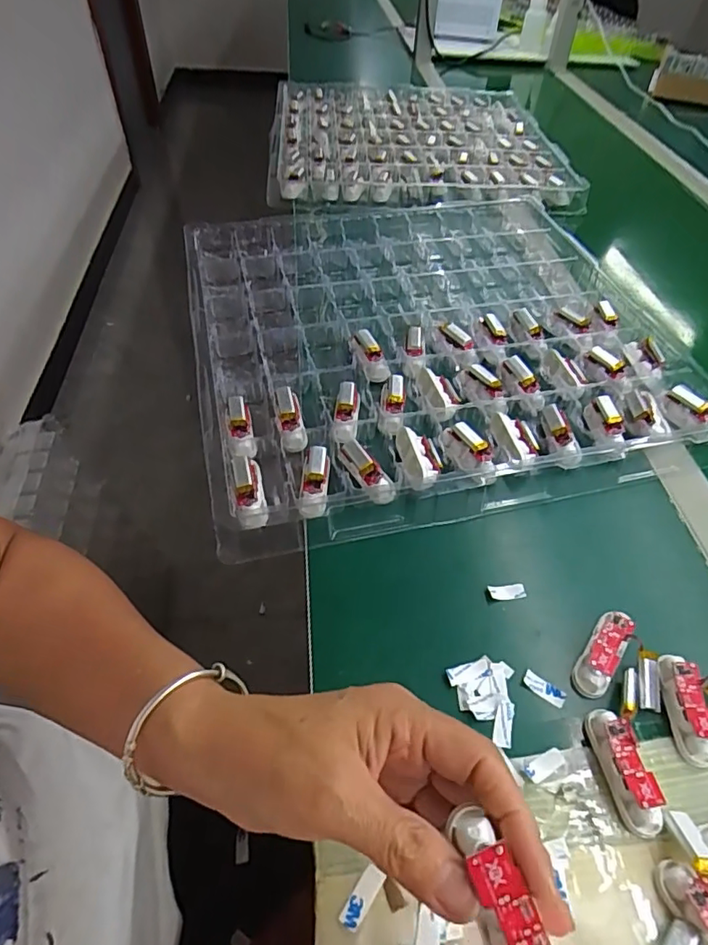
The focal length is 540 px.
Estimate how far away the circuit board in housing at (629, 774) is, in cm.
30.0
